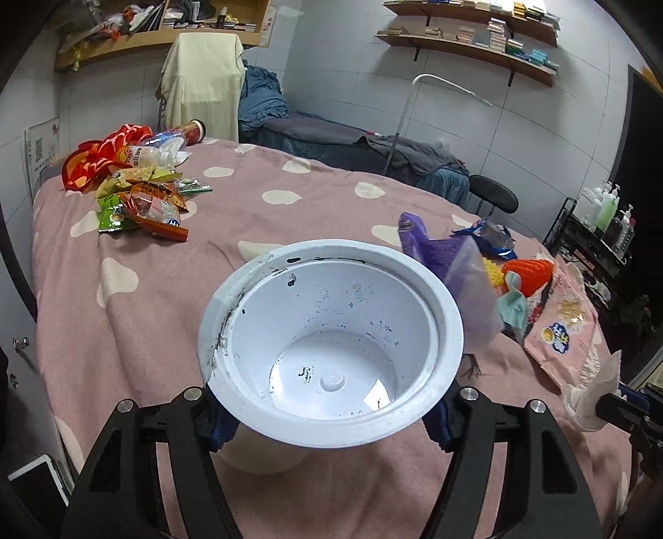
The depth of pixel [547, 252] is 16.3 in.
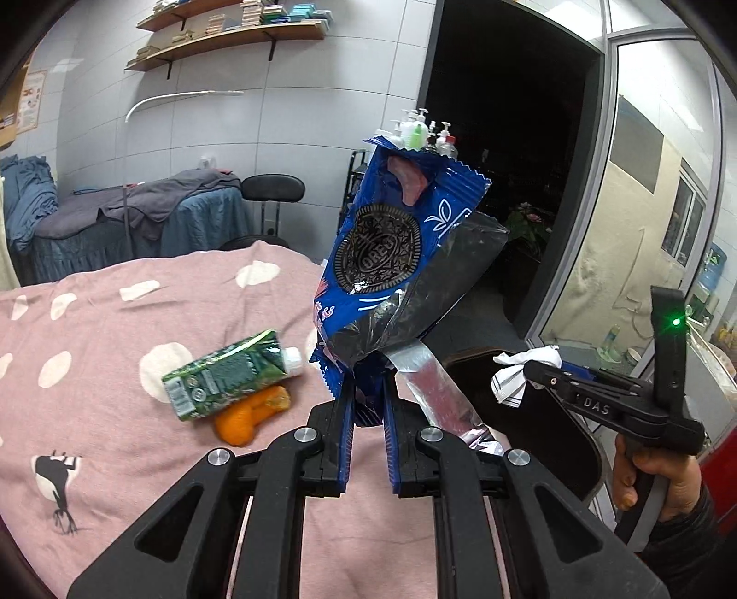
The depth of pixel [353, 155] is 29.8 in.
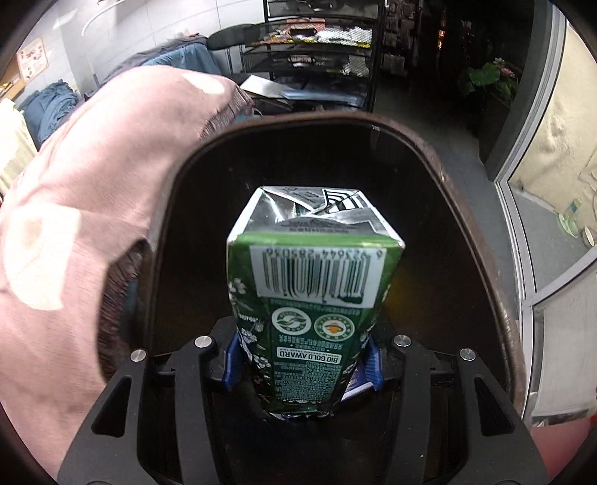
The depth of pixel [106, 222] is 3.8 in.
